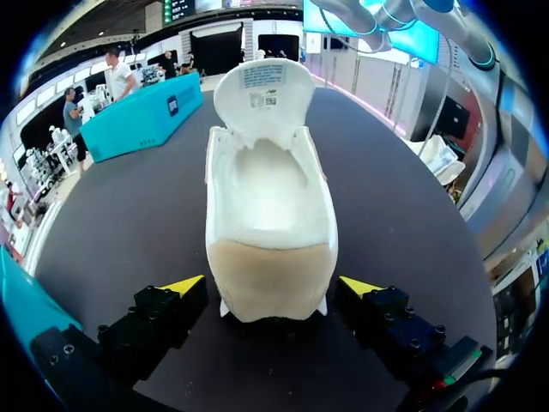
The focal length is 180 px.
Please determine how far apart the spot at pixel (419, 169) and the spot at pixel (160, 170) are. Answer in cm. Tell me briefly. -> Approximately 54.4 cm.
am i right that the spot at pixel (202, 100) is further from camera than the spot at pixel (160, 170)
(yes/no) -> yes
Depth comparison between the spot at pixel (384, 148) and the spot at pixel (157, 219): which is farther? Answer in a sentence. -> The spot at pixel (384, 148) is the farther one.
